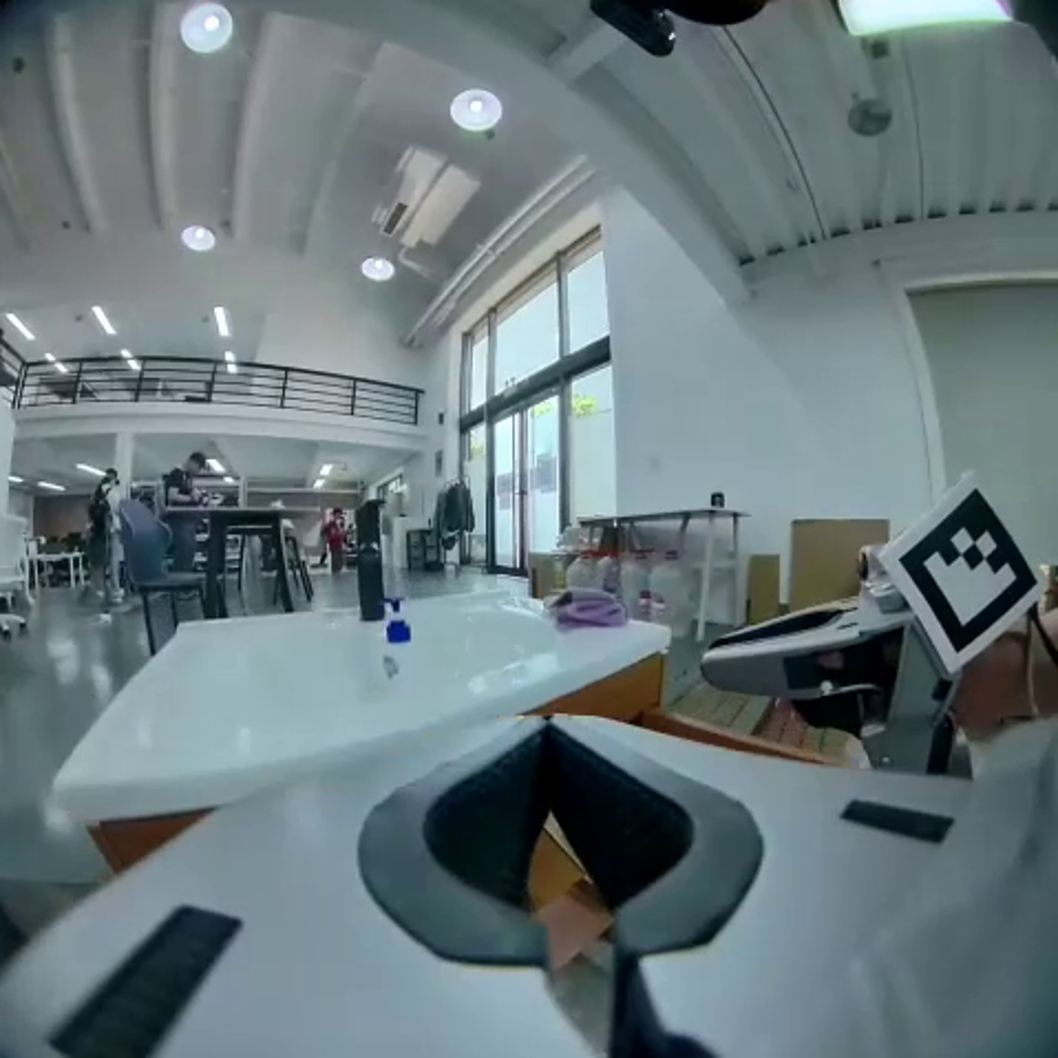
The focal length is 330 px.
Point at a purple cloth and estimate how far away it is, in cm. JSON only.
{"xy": [573, 608], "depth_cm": 45.3}
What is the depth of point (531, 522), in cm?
435.5
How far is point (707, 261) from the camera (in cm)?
159.8
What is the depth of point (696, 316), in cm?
218.9
